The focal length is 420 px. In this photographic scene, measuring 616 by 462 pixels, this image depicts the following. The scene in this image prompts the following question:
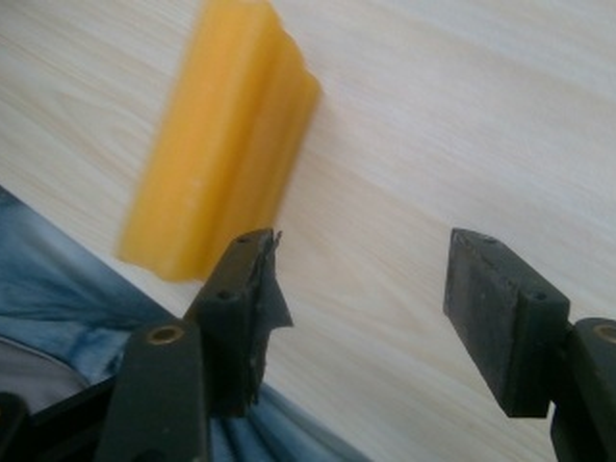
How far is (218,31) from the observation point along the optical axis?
0.145m

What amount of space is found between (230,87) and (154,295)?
4.92 inches

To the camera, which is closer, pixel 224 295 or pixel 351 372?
pixel 224 295

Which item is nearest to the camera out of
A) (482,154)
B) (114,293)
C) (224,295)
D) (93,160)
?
(224,295)

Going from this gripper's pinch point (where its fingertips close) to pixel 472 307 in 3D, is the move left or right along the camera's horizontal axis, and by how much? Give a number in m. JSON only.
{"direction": "right", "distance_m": 0.024}

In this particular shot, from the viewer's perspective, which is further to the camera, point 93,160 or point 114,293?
point 114,293

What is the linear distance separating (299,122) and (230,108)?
54 millimetres

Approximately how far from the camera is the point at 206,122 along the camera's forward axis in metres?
0.145

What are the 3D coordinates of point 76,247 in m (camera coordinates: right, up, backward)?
(-0.158, -0.011, -0.290)

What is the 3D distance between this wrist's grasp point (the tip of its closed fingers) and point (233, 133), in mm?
65

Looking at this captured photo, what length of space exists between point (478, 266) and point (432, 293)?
0.097 metres

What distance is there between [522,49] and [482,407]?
0.154m

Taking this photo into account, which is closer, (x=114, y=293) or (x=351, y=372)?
(x=351, y=372)

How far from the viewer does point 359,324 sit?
0.625 ft

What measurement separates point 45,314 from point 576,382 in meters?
0.309

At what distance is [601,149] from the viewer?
6.52 inches

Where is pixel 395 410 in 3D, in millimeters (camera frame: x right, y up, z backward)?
(39, -80, -184)

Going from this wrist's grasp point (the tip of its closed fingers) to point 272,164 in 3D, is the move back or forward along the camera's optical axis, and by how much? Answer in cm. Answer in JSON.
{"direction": "forward", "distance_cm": 6.8}

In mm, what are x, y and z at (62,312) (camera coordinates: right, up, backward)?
(-162, -54, -282)

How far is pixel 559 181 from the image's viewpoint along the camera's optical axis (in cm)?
17.0

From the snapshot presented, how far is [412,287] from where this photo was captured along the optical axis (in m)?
0.185

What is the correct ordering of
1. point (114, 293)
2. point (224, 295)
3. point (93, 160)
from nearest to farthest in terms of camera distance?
point (224, 295) → point (93, 160) → point (114, 293)

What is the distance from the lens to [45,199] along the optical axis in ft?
0.798

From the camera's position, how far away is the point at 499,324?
0.078 metres

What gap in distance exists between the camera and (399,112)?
0.189 metres

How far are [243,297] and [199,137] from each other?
0.088m

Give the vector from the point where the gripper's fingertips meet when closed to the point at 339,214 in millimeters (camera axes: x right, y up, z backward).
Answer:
(2, 14, -83)
